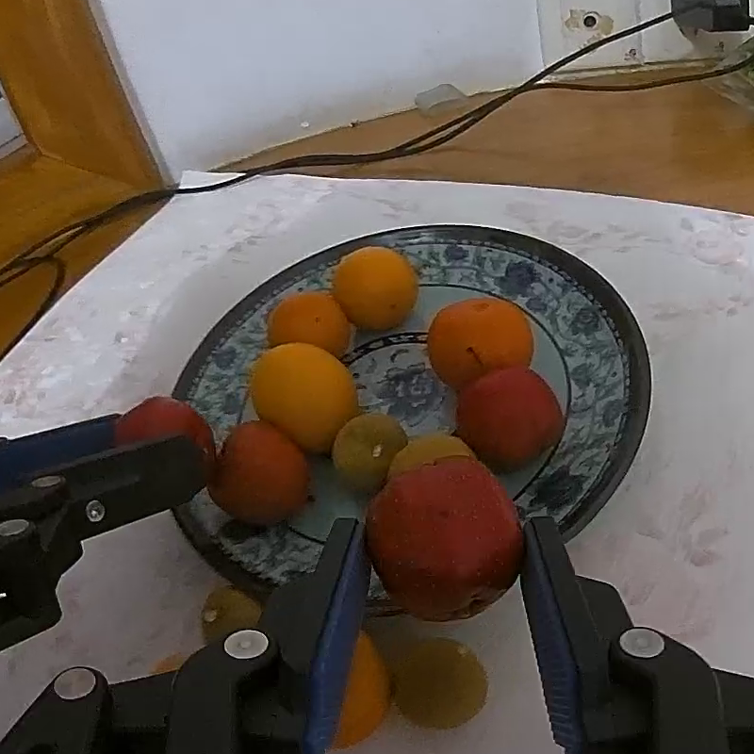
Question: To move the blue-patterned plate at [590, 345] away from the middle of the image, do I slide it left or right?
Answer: right

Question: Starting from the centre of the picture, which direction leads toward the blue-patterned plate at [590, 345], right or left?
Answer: right

